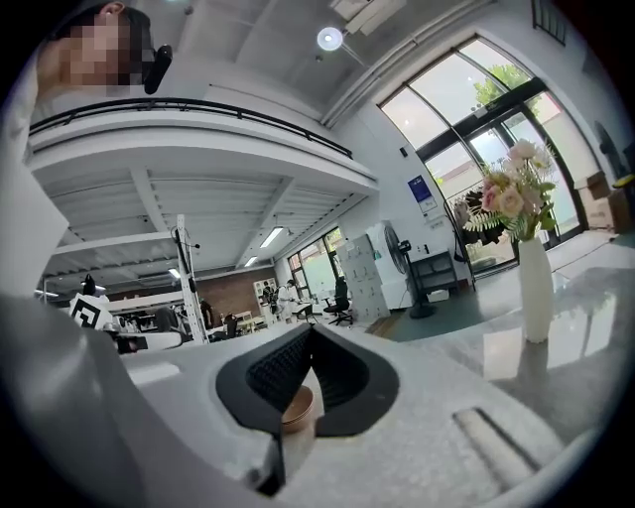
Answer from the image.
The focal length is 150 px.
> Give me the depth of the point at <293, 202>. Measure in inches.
122 inches
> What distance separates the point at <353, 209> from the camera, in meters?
3.66 meters
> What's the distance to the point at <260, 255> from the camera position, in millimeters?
5291 millimeters
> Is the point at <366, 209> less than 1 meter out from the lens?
no
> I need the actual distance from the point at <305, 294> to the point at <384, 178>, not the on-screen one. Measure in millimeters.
4522 millimeters
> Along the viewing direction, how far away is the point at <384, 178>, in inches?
115 inches
